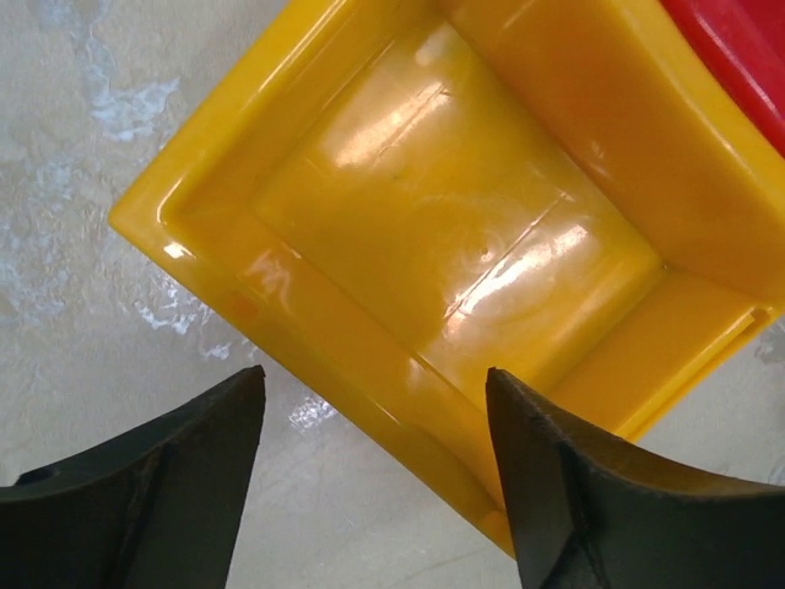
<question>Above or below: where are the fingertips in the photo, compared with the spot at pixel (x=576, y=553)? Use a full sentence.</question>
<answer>In the photo, the fingertips are above the spot at pixel (x=576, y=553).</answer>
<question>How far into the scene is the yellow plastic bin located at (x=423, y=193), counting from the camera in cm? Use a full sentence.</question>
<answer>The depth at the yellow plastic bin located at (x=423, y=193) is 18.4 centimeters.</answer>
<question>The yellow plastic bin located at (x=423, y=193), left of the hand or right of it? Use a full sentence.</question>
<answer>With the gripper as reference, the yellow plastic bin located at (x=423, y=193) sits to the right.</answer>
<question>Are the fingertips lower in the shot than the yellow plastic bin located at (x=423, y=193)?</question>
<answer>Yes.</answer>
